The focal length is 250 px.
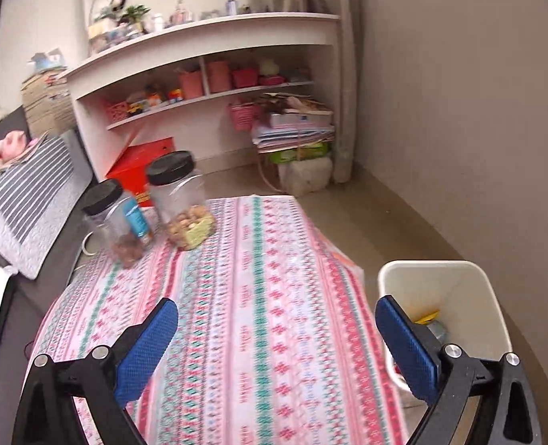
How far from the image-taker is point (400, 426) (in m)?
0.177

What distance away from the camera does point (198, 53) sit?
0.631 meters

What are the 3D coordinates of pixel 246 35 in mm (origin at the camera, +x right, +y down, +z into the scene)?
(-92, -615, 632)

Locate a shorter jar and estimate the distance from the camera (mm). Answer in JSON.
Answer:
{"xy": [118, 223], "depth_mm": 384}

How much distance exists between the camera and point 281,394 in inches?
9.36

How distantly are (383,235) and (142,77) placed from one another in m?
1.236

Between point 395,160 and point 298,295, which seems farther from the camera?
point 395,160

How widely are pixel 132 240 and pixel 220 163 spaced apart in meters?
0.936

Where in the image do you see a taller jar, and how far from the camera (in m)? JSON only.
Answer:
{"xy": [180, 203], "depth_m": 0.404}

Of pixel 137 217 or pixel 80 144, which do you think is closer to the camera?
pixel 137 217

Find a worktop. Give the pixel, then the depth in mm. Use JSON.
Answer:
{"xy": [266, 287], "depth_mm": 364}

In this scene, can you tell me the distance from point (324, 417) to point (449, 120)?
0.726m

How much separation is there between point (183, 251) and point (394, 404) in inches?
16.93

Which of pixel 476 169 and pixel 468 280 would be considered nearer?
pixel 468 280

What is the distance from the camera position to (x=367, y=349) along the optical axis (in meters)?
0.268

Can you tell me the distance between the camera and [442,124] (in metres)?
0.538

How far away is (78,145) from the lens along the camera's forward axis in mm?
853

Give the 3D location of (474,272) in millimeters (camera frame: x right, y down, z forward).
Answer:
(364, 87, 331)

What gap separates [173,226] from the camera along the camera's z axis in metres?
0.434

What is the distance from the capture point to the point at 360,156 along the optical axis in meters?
1.015
